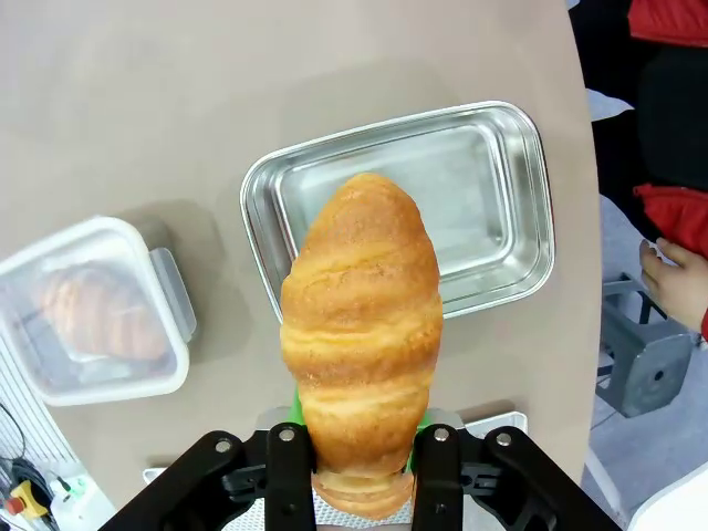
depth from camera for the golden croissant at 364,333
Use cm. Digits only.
10.2

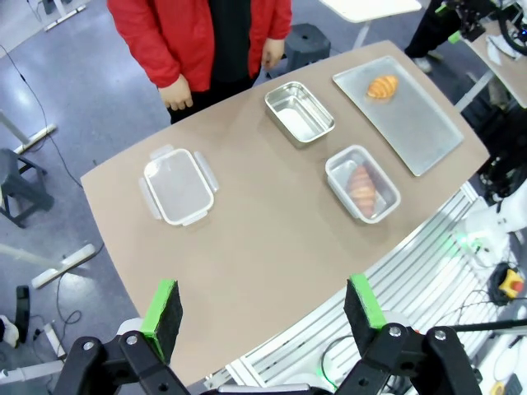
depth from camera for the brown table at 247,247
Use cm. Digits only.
68.4

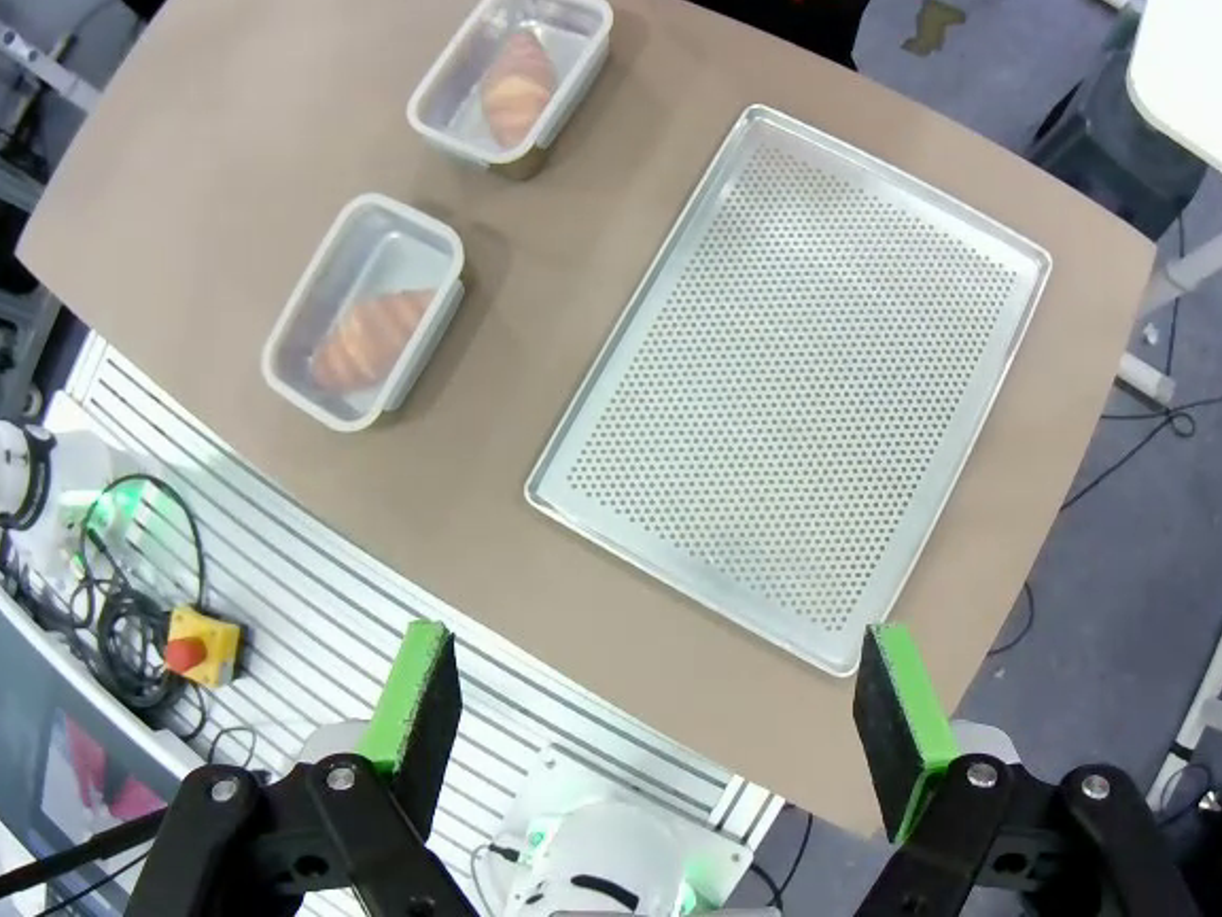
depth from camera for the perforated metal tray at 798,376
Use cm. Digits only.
62.7

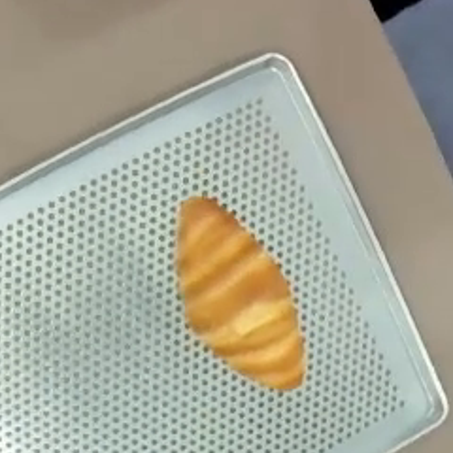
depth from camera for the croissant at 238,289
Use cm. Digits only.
43.6

